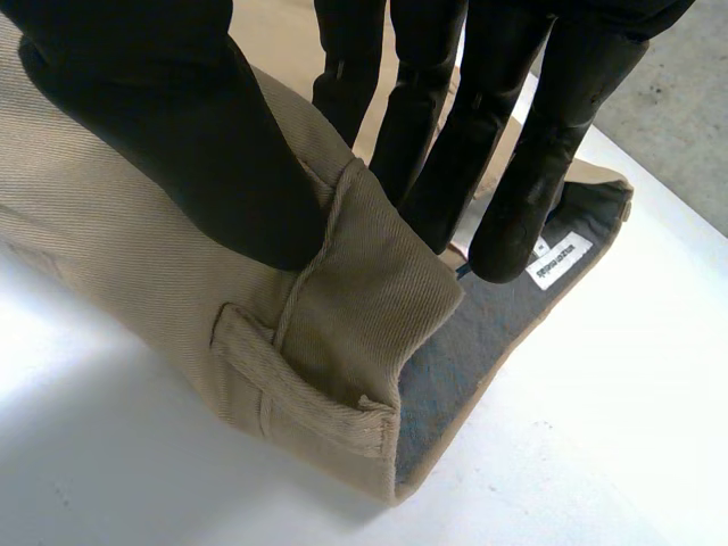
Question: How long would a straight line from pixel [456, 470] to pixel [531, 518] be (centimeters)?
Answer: 3.3 centimeters

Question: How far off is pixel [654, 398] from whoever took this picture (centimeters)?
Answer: 24.3 centimeters

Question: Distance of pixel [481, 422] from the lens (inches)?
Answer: 7.2 inches

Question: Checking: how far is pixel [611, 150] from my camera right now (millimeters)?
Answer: 595 millimeters

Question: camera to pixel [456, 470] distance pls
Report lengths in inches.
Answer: 6.4 inches

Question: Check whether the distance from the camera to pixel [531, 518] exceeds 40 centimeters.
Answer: no

